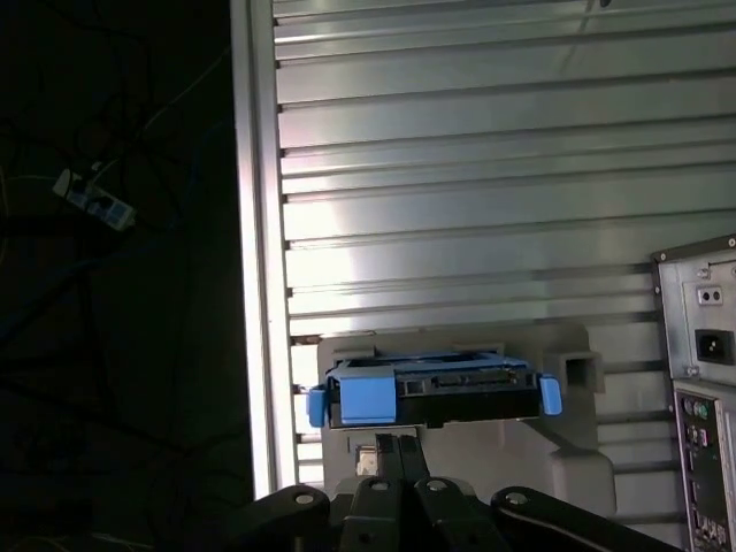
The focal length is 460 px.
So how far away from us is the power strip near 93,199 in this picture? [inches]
48 inches
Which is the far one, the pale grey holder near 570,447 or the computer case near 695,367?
The computer case
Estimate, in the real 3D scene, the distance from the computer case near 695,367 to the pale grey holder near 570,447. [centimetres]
18 centimetres
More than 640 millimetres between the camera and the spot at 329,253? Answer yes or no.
No
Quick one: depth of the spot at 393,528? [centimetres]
9 centimetres
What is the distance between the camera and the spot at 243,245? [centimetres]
38 centimetres
